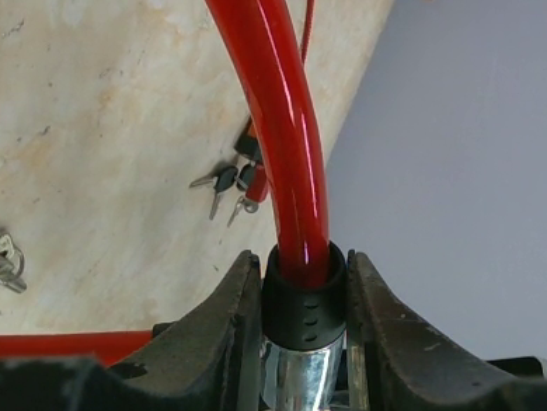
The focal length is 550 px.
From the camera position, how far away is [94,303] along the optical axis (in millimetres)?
373

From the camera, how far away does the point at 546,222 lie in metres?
0.733

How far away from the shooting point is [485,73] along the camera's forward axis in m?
0.743

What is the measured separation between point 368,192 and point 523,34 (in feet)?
1.009

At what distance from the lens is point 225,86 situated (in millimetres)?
403

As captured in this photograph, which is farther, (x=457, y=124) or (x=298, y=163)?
(x=457, y=124)

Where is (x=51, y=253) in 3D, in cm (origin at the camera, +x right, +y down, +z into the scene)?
(-12.2, 2.6, 30.8)

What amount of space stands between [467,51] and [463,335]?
16.08 inches

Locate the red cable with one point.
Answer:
(254,25)

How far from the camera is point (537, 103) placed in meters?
0.723

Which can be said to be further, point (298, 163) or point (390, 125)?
point (390, 125)

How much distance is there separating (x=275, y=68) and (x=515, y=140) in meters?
0.721

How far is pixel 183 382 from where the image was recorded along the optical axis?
66mm

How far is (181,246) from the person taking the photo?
0.460 metres

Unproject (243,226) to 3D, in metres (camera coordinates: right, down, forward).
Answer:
(-0.031, 0.022, 0.576)

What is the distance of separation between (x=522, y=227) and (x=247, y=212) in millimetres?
423

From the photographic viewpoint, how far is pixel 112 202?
0.340m

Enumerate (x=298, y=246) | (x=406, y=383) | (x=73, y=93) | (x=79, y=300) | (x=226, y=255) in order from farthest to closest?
(x=226, y=255), (x=79, y=300), (x=73, y=93), (x=298, y=246), (x=406, y=383)
